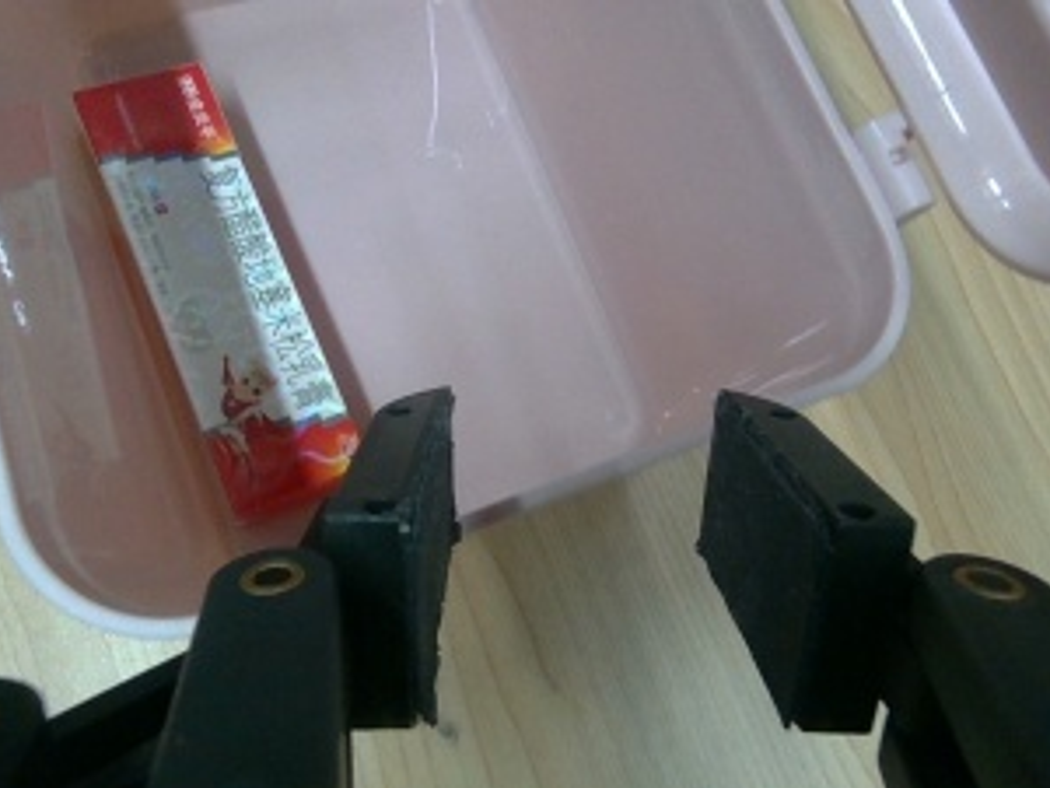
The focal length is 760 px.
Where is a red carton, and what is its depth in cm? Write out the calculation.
Pixel: (229, 292)
Endpoints: (160, 311), (280, 263)
Apparent span = sqrt((280 - 160)^2 + (311 - 263)^2) = 129 px
True span ≈ 3.7 cm
Distance = focal length * true span / apparent span = 760 * 3.7 / 129 = 21.8 cm
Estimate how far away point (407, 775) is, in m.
0.22
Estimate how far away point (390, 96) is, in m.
0.27
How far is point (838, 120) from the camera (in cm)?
14.7
